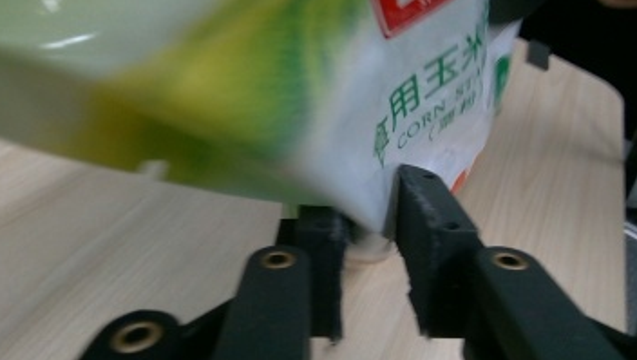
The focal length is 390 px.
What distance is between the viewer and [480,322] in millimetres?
71

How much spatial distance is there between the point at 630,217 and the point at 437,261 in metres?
1.447

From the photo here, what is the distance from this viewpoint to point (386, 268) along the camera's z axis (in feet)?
0.603

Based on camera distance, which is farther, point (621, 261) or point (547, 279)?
point (621, 261)

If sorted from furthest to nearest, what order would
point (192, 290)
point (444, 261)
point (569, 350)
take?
1. point (192, 290)
2. point (444, 261)
3. point (569, 350)

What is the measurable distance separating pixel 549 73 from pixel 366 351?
304 millimetres

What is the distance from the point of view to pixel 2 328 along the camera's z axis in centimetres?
13.9

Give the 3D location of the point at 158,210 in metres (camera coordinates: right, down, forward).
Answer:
(-0.071, 0.014, 0.177)

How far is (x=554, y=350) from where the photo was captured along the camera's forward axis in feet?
0.165

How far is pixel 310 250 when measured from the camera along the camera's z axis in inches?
3.11

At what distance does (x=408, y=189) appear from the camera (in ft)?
0.306

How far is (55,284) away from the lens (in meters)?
0.150

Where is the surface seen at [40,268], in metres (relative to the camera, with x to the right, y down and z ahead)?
(-0.105, 0.034, 0.153)

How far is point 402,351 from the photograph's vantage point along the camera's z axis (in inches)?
6.37

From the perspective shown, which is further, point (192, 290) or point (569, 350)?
point (192, 290)

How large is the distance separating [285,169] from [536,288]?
47mm

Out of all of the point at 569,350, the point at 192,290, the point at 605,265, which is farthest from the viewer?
the point at 605,265

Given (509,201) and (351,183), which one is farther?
(509,201)

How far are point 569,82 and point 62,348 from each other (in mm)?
395

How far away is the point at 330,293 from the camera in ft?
0.262

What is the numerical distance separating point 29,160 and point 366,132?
0.552ft

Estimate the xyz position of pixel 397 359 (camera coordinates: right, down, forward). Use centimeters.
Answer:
(3.2, 7.3, 16.0)

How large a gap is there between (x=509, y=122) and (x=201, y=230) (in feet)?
0.735
